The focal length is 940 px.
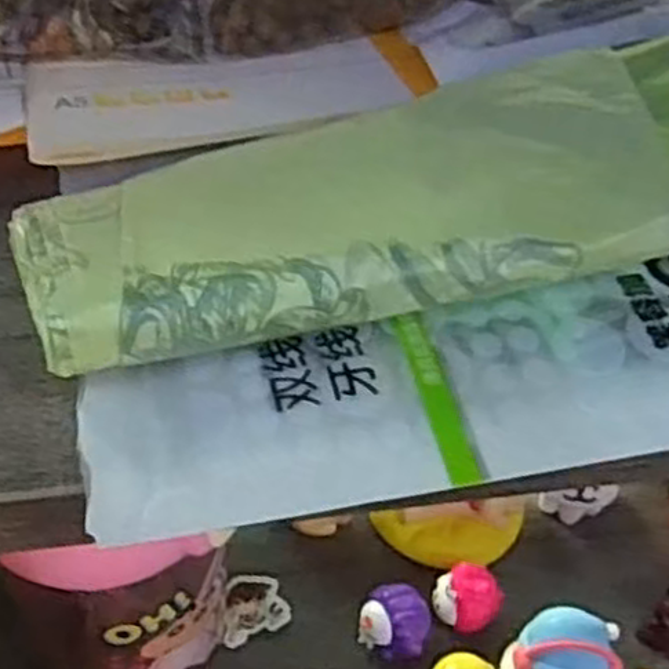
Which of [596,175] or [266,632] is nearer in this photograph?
[596,175]

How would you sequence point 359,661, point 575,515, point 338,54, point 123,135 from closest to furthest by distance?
1. point 123,135
2. point 338,54
3. point 359,661
4. point 575,515

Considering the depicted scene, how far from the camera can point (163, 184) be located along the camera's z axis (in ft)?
0.54

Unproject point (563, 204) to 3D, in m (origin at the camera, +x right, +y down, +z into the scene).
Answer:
(0.037, -0.021, 0.162)

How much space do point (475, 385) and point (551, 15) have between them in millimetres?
93

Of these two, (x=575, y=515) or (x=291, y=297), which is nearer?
(x=291, y=297)

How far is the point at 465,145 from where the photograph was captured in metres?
0.17

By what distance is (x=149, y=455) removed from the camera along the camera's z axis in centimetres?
13.9

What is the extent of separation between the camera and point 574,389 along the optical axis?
152 millimetres

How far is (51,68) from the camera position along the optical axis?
0.635ft

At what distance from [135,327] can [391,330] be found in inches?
1.66

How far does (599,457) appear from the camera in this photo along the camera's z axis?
0.14 m

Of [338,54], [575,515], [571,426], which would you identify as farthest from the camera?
[575,515]

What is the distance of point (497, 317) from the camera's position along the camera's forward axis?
16.0 centimetres

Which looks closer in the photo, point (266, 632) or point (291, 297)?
point (291, 297)

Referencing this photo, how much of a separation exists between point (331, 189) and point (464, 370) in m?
0.04

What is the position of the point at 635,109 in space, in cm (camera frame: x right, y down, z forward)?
(5.2, -3.9, 17.5)

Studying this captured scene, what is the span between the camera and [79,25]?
19.3 cm

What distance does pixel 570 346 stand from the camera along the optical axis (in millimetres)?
158

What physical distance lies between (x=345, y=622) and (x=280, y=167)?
1.018ft

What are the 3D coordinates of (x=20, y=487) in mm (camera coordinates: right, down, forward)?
(-48, 23, 138)

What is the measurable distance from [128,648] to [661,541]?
0.27 m

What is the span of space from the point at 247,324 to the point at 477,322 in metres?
0.04
